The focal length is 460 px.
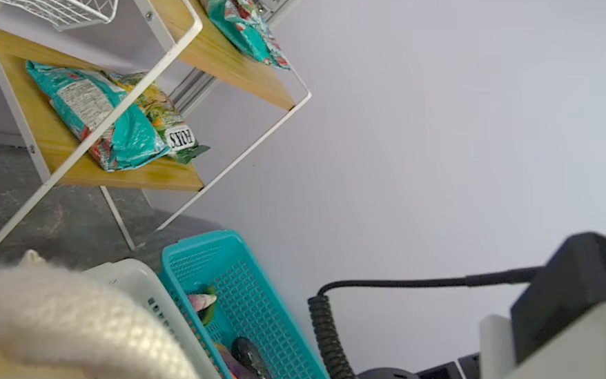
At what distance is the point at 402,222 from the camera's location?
2.542 ft

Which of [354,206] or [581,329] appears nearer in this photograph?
[581,329]

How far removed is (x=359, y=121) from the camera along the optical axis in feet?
2.611

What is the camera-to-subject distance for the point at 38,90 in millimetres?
460

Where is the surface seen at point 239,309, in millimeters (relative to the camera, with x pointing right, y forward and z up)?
(-116, 807, -197)

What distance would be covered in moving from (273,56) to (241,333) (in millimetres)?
461

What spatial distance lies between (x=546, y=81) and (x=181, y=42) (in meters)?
0.551

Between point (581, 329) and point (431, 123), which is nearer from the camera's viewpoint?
point (581, 329)

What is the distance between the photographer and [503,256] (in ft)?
2.415

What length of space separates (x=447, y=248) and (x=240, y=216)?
339mm

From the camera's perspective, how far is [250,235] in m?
0.847

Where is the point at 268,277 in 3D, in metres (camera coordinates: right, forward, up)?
(-0.068, 0.836, -0.147)

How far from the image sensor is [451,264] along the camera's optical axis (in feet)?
2.474

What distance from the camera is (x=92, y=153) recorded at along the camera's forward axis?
0.462 m

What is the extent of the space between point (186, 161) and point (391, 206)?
33.5 centimetres

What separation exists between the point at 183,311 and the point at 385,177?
384mm

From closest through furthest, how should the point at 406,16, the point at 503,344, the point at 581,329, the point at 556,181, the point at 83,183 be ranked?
the point at 581,329
the point at 503,344
the point at 83,183
the point at 556,181
the point at 406,16

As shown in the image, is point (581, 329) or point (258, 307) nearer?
point (581, 329)

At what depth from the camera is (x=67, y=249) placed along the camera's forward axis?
1.933ft

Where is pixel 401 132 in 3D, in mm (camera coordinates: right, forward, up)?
(143, 778, 81)

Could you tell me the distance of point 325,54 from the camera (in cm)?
81.2

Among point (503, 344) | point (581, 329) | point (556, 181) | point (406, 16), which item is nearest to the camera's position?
point (581, 329)

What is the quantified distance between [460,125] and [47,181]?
587 mm
